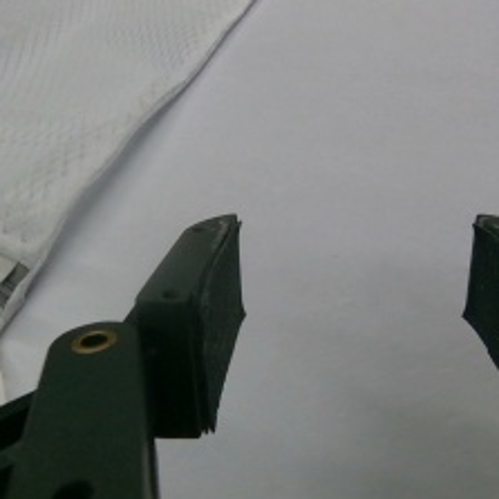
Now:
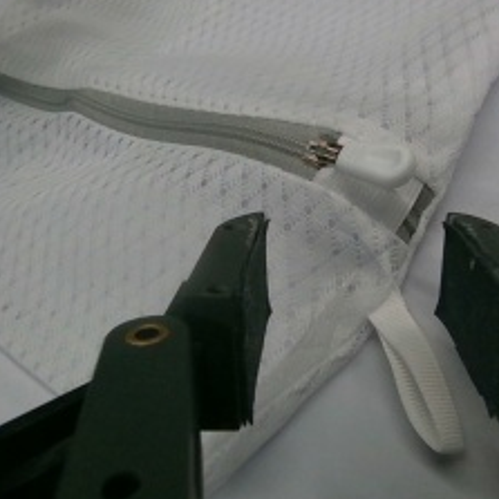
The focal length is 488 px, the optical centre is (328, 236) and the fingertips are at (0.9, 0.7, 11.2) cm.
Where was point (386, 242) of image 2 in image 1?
out of view
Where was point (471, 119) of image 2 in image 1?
[63, 215]
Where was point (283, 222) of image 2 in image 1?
out of view
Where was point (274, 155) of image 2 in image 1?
out of view
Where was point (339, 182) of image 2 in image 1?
out of view
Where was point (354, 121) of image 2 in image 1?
out of view
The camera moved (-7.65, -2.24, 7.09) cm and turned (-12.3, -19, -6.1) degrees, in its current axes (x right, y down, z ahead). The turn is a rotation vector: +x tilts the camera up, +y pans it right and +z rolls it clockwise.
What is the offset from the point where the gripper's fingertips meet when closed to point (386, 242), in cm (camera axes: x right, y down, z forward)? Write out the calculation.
Match in image 1: out of view, so can't triangulate
Depth: about 12.0 cm
Right of the camera = (x - centre x) * depth / focal length = (386 - 328) * 12.0 / 488 = 1.4 cm
Down from the camera = (y - centre y) * depth / focal length = (242 - 236) * 12.0 / 488 = 0.1 cm
Offset = (right, down, depth) - fingertips = (1.4, 0.1, 12.0) - (0.9, 0.7, 11.2) = (0.5, -0.6, 0.8) cm
Would closing now pinch that exact spot? maybe
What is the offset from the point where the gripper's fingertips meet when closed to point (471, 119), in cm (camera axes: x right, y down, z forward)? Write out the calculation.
Match in image 1: (63, 215)
Lens distortion: small
Corrected for the turn = (63, 215) rotated by (12.3, 19, 6.1) degrees = (250, 97)
Shift in x = 250 - 471 = -221 px
Pixels from centre = 250 - 328 = -78 px
Depth = (focal length * move right - pixels from centre * move ahead) / shift = (488 * (-7.65) - (-78) * 7.09) / (-221) = (-3733.2 - (-553.02)) / (-221) = -3180.18 / (-221) = 14.4 cm
Right of the camera = (x - centre x) * depth / focal length = (471 - 328) * 14.4 / 488 = 4.2 cm
Down from the camera = (y - centre y) * depth / focal length = (119 - 236) * 14.4 / 488 = -3.5 cm
Offset = (right, down, depth) - fingertips = (4.2, -3.5, 14.4) - (0.9, 0.7, 11.2) = (3.3, -4.2, 3.2) cm
Would closing now pinch that exact spot? no
